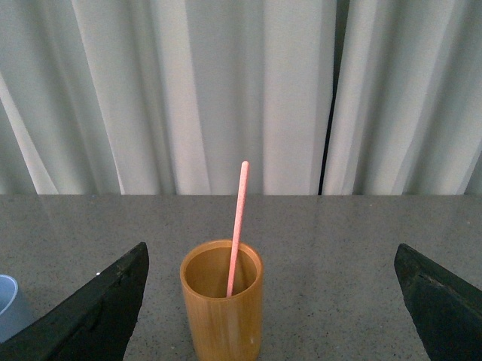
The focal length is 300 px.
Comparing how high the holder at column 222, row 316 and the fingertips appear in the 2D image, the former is lower.
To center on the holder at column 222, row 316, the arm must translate left.
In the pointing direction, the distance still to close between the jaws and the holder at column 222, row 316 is 10.0 centimetres.
